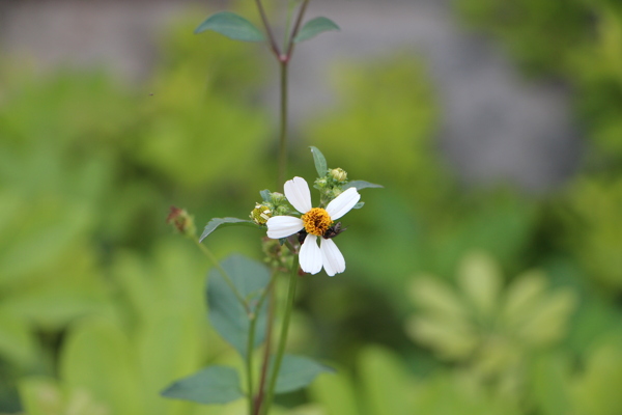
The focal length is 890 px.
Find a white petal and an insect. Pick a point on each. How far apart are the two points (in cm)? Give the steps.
White petal: at (343, 203), depth ≈ 26.2 cm
Insect: at (327, 233), depth ≈ 26.4 cm
Difference across the image ≈ 1.0 cm
Depth difference = 26.4 − 26.2 = 0.2 cm
Distance = √(difference across the image² + depth difference²) = √(1.0² + 0.2²) = 1.0 cm
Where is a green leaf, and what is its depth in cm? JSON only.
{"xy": [230, 305], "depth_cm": 33.8}
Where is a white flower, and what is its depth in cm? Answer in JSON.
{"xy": [313, 226], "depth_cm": 26.1}
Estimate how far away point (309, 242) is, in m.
0.260
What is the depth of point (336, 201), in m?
0.262
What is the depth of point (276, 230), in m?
0.257
